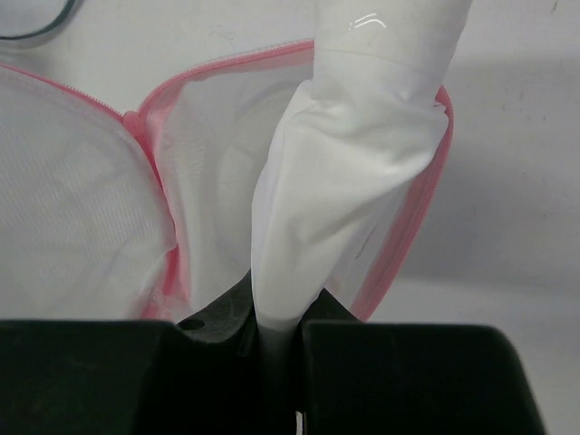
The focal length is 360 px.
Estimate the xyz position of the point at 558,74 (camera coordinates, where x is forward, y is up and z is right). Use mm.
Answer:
(252, 101, 187)

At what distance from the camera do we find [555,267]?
9.82 inches

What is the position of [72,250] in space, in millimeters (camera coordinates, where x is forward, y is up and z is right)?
(164, -16, -105)

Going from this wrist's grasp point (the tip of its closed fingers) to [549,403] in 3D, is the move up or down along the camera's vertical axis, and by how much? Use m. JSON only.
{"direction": "down", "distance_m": 0.114}

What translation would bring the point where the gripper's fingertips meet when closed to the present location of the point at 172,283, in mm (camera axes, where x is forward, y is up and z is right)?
(42, -18, -62)

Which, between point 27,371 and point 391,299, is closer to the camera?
point 27,371

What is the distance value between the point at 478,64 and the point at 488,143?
61mm

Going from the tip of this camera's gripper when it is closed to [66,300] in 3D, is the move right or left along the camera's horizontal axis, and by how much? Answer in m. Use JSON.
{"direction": "left", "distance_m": 0.106}

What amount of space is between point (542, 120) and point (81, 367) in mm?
308

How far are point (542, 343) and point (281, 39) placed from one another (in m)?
0.312

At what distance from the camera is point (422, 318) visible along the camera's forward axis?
271mm

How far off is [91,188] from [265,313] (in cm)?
11.5

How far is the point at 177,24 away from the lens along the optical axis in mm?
331

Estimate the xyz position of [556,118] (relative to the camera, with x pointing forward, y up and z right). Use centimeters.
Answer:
(25.2, 7.0, 18.6)

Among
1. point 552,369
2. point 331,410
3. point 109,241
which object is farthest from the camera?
point 552,369

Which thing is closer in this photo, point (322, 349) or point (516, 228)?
point (322, 349)

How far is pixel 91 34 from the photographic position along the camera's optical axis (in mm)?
356

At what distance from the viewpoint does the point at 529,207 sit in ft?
0.835

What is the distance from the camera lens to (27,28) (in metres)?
0.358

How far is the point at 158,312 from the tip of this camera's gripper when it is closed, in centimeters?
8.6

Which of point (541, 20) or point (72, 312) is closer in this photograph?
point (72, 312)

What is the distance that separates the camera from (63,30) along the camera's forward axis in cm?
36.4

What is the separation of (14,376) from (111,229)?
150 mm

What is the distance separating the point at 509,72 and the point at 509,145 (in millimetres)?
54

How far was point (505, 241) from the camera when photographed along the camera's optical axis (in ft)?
0.846

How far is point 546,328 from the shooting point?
0.250 metres

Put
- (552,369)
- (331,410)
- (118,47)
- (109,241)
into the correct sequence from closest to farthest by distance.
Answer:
(331,410)
(109,241)
(552,369)
(118,47)
